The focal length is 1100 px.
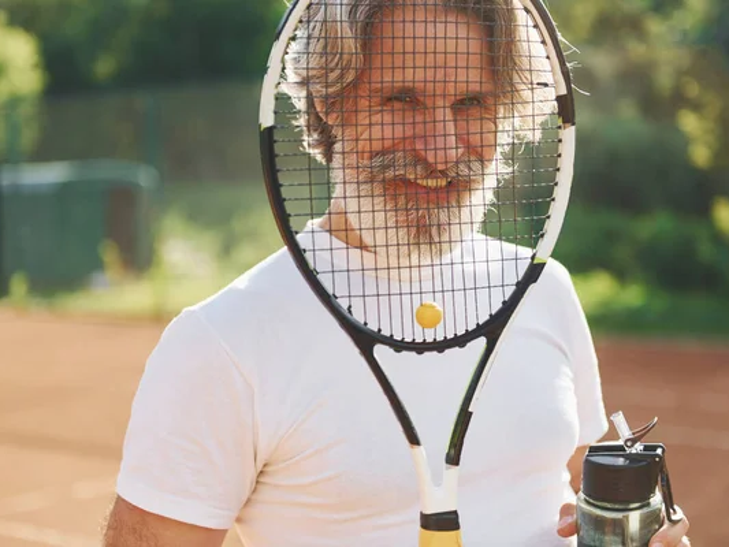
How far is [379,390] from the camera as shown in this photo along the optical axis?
1.49m

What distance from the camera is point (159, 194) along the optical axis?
40.5 feet

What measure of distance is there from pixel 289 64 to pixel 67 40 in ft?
85.4

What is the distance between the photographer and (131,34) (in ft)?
84.1

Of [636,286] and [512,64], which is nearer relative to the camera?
[512,64]

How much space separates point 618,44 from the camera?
1773 centimetres

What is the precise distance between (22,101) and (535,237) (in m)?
13.3

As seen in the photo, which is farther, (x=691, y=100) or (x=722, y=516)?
(x=691, y=100)

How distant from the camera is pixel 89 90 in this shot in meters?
25.7

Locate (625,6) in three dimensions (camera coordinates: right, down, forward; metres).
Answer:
(4.47, -4.58, 18.81)

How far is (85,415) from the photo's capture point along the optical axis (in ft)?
23.3

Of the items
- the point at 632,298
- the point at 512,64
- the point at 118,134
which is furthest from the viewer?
the point at 118,134

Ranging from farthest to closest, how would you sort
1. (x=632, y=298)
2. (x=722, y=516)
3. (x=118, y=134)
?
(x=118, y=134), (x=632, y=298), (x=722, y=516)

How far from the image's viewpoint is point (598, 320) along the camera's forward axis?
35.0 ft

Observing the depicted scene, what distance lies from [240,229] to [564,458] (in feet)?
36.5

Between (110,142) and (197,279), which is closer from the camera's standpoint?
(197,279)

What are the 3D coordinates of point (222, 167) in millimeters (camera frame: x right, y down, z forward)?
(-1794, -1337, 13913)

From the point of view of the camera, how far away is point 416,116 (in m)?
1.54

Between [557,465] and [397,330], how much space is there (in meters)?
0.30

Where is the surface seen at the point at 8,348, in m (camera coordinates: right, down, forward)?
(-3.12, 0.65, 9.69)

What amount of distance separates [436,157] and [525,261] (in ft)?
0.96

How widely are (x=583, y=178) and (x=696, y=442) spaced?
817 centimetres

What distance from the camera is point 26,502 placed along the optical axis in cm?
521
